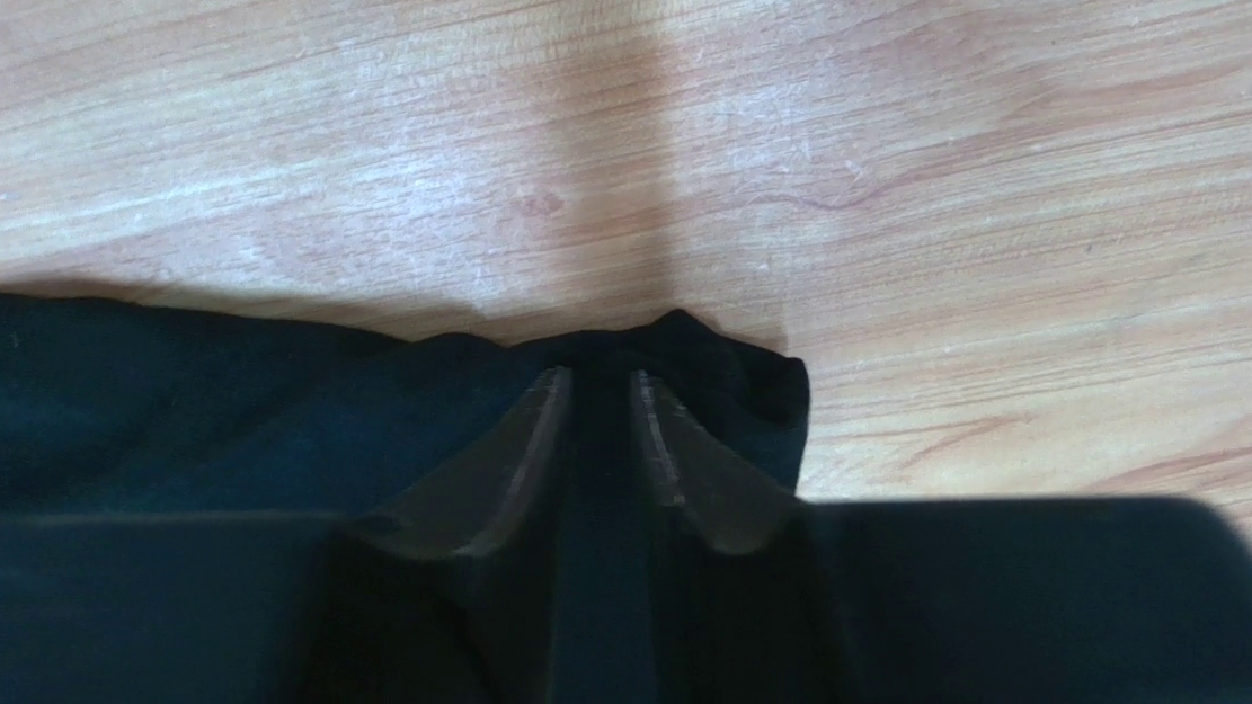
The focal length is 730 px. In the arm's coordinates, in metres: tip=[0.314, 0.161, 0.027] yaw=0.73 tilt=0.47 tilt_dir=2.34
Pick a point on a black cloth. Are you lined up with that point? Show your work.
Black cloth: pixel (88, 403)
Spot straight below the gripper: (604, 373)
Gap right in the picture ≈ -0.112 m
Gap up in the picture ≈ -0.005 m
Picture right, in the arm's axes = (cos(yaw), sin(yaw)) = (cos(0.73), sin(0.73)) = (0.745, 0.667)
Picture up, in the arm's axes = (-sin(yaw), cos(yaw)) = (-0.667, 0.745)
Move = gap right * picture right + gap up * picture up = -0.112 * (0.745, 0.667) + (-0.005) * (-0.667, 0.745) = (-0.080, -0.078) m
New position = tip + move = (0.314, 0.161) + (-0.080, -0.078) = (0.234, 0.083) m
Distance to move = sqrt((-0.080)^2 + (-0.078)^2) = 0.112 m
Lined up (within 0.02 m)? 0.112 >= 0.02, so no
